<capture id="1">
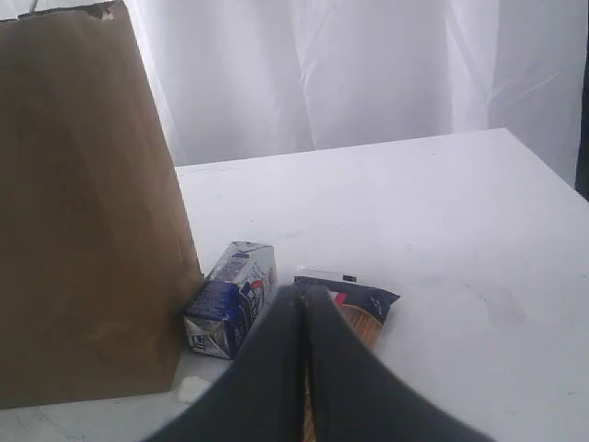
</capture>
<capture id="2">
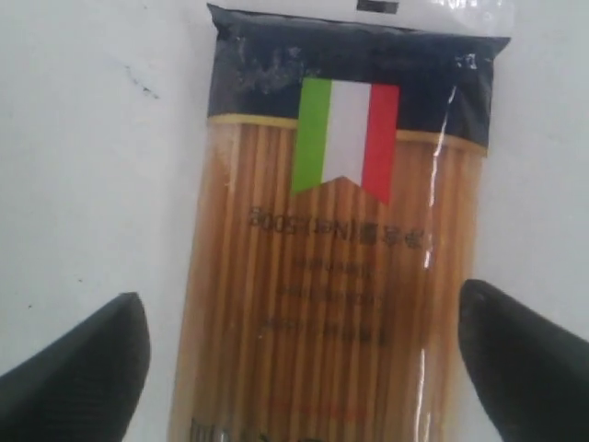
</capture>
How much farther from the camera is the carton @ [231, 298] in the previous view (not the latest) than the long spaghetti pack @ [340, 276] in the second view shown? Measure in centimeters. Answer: 22.5
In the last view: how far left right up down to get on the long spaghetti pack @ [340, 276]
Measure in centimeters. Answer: right by 1.2; up by 0.7
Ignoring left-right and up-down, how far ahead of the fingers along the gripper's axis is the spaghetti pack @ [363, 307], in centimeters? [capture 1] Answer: 20.7
